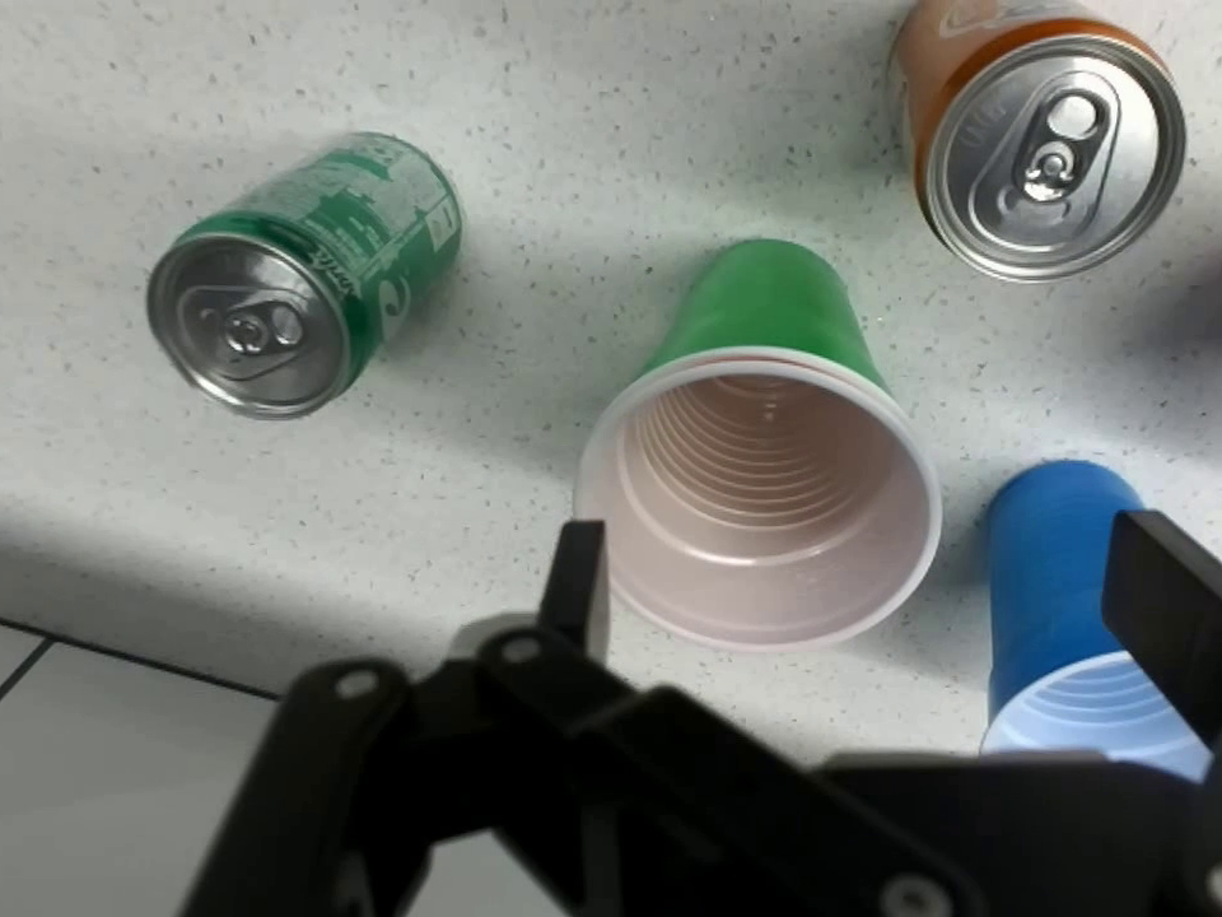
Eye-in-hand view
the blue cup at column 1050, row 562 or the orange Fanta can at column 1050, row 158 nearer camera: the orange Fanta can
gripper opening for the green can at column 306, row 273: 5.9 centimeters
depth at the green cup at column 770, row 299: 25.7 centimeters
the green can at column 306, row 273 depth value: 24.2 centimeters
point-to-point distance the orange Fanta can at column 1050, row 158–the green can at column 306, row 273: 18.2 centimeters
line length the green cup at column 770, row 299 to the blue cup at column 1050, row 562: 14.3 centimeters
